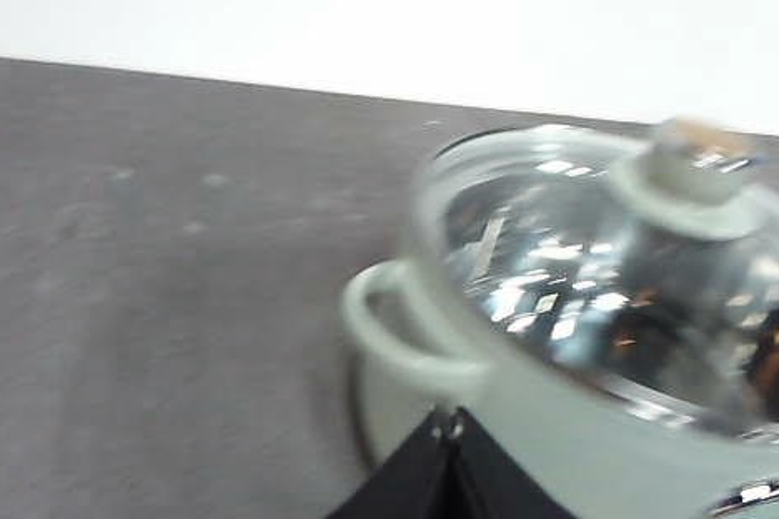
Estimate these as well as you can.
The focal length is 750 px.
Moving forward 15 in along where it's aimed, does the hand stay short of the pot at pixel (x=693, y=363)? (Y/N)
N
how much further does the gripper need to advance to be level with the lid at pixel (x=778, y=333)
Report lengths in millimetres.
254 mm from the fingertips.
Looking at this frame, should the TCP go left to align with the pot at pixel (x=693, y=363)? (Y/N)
N
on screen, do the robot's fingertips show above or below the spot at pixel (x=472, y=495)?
The robot's fingertips appear above the spot at pixel (x=472, y=495) in the photo.
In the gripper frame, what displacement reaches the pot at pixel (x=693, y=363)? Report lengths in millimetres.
In the gripper's own frame, the offset from the fingertips to the pot at pixel (x=693, y=363) is 140 mm right, 124 mm down and 274 mm forward.
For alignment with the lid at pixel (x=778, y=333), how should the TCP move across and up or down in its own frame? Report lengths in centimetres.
It's 17.6 cm right and 9.6 cm down in the gripper's frame.
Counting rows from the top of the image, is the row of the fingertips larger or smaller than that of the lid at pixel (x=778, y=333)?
The row number is larger for the fingertips.
